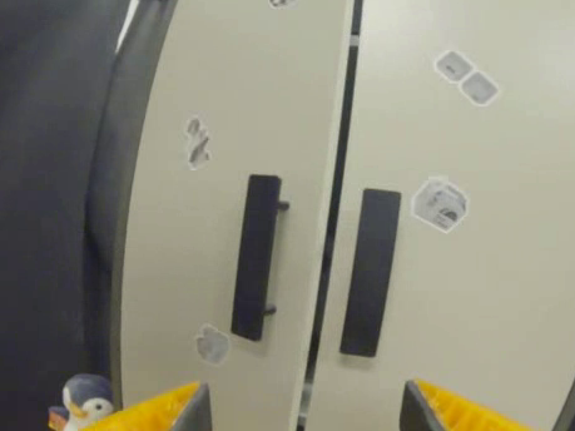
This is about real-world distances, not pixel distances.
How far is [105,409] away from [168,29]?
0.62m

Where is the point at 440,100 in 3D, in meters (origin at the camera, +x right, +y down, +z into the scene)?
(0.114, -0.099, 0.275)

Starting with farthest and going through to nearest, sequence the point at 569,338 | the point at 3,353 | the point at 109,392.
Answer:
the point at 3,353, the point at 109,392, the point at 569,338

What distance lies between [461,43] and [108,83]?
3.233 ft

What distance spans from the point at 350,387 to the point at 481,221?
174 mm

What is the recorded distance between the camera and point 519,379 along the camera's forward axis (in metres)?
0.26

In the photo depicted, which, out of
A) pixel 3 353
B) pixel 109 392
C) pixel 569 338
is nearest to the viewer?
pixel 569 338

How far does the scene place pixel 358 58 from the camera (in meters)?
0.29

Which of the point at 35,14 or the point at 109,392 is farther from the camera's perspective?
the point at 35,14

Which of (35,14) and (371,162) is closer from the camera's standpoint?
(371,162)

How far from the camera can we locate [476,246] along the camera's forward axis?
27.0 cm

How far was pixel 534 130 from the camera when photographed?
265mm

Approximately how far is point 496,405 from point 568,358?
78 millimetres

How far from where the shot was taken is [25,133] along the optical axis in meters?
0.79

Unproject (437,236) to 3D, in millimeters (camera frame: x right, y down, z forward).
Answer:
(108, 16, 274)

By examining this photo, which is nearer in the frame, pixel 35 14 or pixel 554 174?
pixel 554 174

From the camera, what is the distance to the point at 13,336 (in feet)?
2.47

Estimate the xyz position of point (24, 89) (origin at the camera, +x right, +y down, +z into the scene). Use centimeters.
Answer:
(-63.6, -34.9, 76.7)

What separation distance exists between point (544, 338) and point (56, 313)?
1004mm

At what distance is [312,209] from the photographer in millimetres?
288

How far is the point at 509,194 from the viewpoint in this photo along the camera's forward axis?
0.27 m

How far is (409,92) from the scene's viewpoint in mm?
279

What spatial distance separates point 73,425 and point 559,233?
73.6cm
